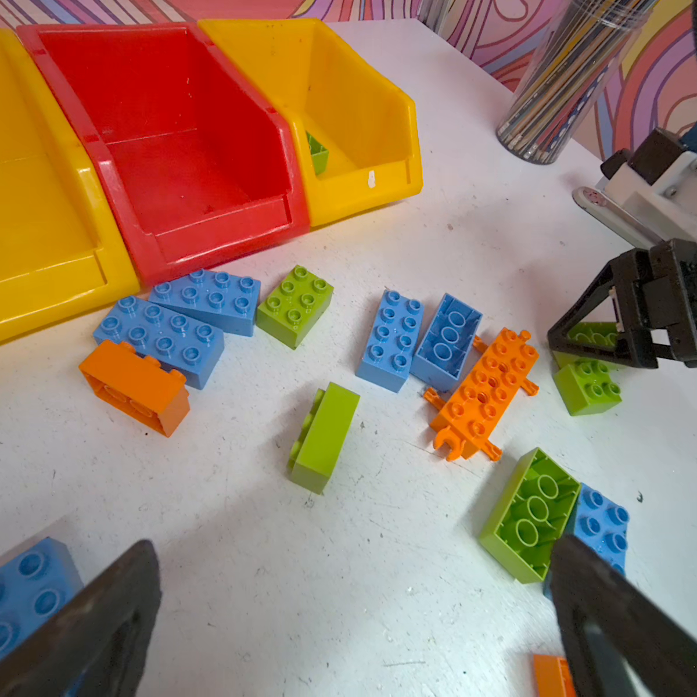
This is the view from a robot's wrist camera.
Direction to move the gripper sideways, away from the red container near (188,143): right.
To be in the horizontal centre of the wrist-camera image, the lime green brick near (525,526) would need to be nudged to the left.
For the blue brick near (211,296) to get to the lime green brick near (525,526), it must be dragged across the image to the right.
